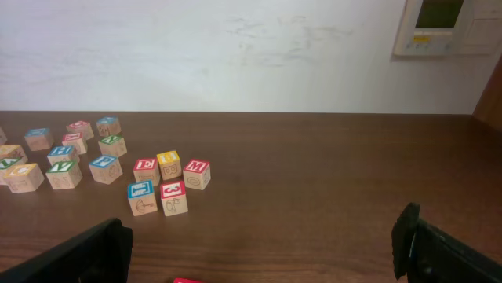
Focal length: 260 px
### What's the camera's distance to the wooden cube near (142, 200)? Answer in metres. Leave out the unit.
0.323

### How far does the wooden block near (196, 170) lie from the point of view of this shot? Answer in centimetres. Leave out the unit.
36.7

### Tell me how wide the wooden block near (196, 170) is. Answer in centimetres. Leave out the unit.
3.7

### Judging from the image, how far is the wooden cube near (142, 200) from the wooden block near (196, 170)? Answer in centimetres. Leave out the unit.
8.2

